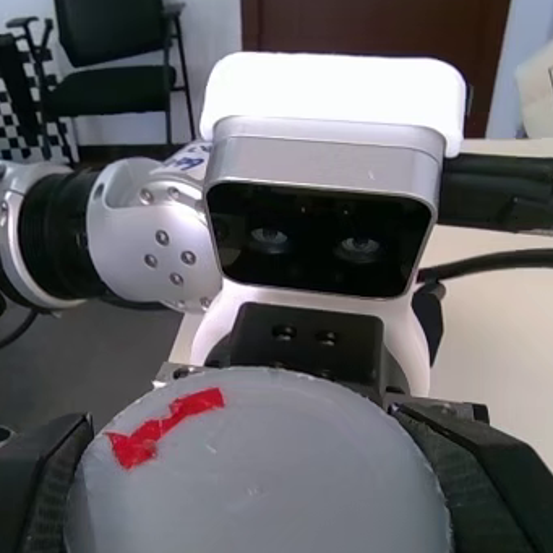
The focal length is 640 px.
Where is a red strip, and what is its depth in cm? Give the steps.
Location: (137, 448)
Edge pixels: (113, 453), (223, 401)
Span in the image = √((223 − 113)² + (453 − 401)²) = 122 px
Actual span ≈ 1.7 cm
Depth = focal length × actual span ÷ span in the image = 640 × 1.7 ÷ 122 = 8.9 cm
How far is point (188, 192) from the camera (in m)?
0.240
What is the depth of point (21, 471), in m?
0.076
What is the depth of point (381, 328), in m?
0.147
